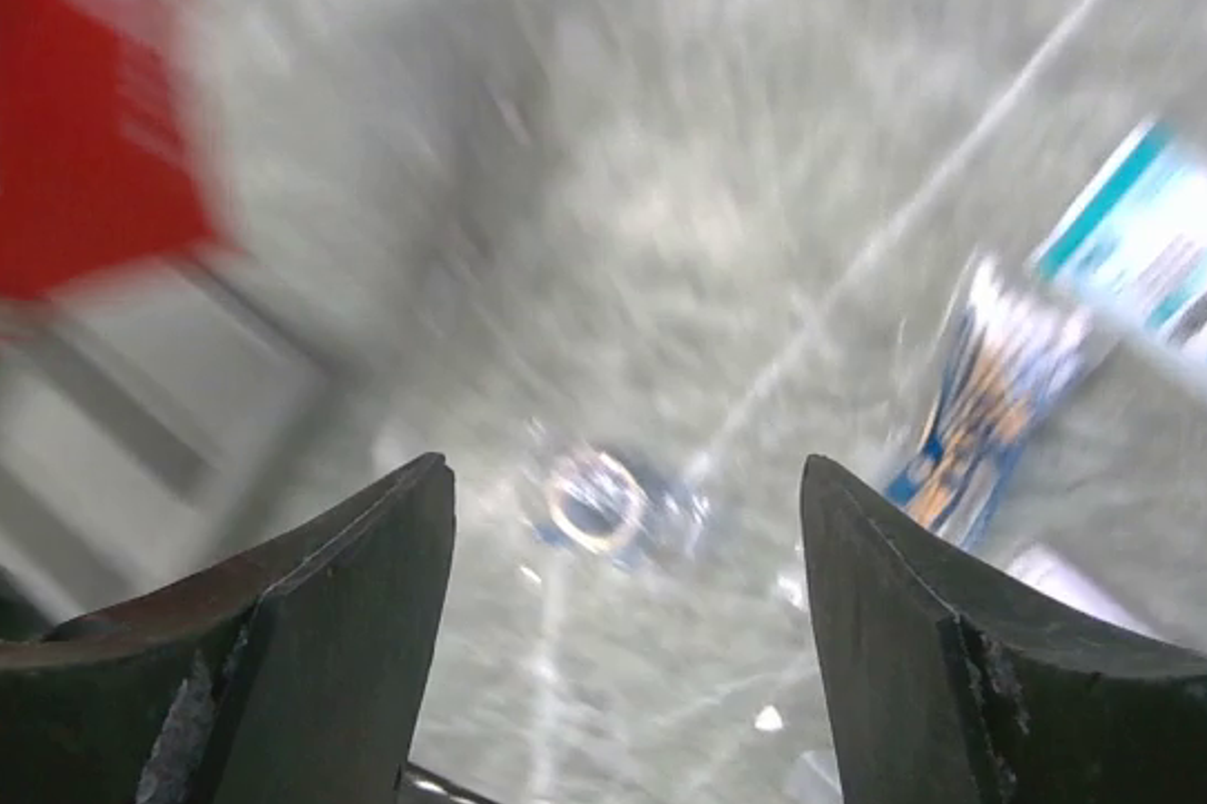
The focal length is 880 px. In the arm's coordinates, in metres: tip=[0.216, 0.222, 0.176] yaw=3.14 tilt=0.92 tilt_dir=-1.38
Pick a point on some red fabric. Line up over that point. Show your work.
Red fabric: pixel (96, 192)
Spot straight below the gripper: (767, 425)
Gap right in the picture ≈ -0.153 m
Gap up in the picture ≈ 0.066 m
Picture right, in the arm's axes = (cos(yaw), sin(yaw)) = (cos(3.14), sin(3.14)) = (-1.000, 0.002)
Picture up, in the arm's axes = (-sin(yaw), cos(yaw)) = (-0.002, -1.000)
Move = gap right × picture right + gap up × picture up = -0.153 × (-1.000, 0.002) + 0.066 × (-0.002, -1.000) = (0.153, -0.066) m
New position = tip + move = (0.216, 0.222) + (0.153, -0.066) = (0.369, 0.156) m
Length of the move = √(0.153² + (-0.066)²) = 0.167 m
Lined up before the move (within 0.02 m)? 0.167 ≥ 0.02, so no
